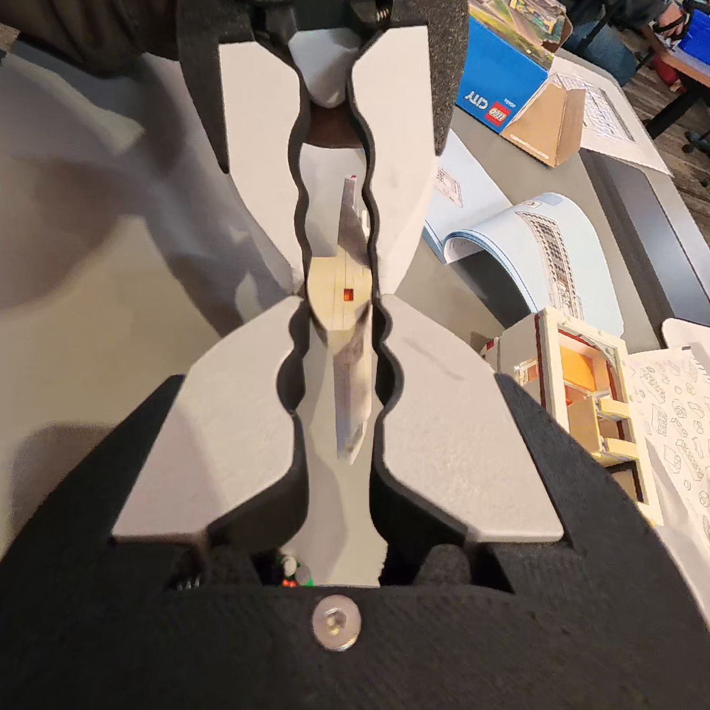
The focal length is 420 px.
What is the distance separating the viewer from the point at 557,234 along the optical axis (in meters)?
0.34

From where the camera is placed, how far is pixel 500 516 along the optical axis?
6.8cm

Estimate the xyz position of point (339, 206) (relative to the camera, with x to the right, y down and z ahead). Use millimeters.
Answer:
(-12, -118, 324)

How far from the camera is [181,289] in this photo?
0.24m

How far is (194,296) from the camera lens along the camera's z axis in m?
0.24

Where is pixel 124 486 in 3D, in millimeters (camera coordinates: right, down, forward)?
(-38, 21, 71)

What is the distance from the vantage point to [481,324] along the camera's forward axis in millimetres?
331

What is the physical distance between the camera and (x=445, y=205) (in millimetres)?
367

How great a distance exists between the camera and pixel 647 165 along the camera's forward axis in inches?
23.57

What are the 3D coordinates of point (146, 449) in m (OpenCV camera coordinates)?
(-0.038, 0.016, 0.077)

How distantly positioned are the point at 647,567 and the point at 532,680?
0.03 m

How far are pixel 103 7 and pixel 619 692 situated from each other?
0.34 m

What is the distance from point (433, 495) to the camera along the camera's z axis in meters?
0.07

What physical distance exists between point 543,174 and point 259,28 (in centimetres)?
42.6

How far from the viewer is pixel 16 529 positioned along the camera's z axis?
0.17 meters
